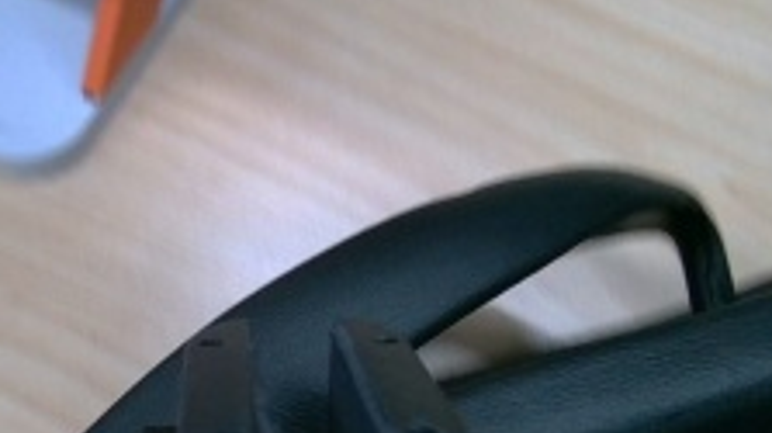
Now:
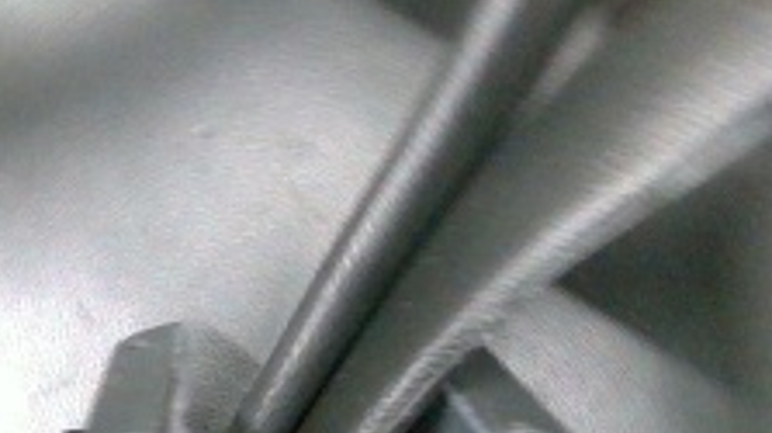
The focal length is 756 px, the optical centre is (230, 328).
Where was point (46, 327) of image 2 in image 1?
out of view
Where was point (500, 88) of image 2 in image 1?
out of view
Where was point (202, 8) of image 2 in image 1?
out of view
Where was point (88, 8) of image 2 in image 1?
out of view
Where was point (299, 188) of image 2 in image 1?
out of view
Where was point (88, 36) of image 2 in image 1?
out of view
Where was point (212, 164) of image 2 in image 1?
out of view
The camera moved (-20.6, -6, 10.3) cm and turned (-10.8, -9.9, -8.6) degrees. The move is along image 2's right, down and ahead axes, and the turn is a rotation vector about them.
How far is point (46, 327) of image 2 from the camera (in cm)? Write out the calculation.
Same point in image 1: out of view, so can't triangulate
Estimated depth ≈ 12.3 cm
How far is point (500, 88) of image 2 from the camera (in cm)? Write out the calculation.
Same point in image 1: out of view, so can't triangulate
Estimated depth ≈ 8.8 cm
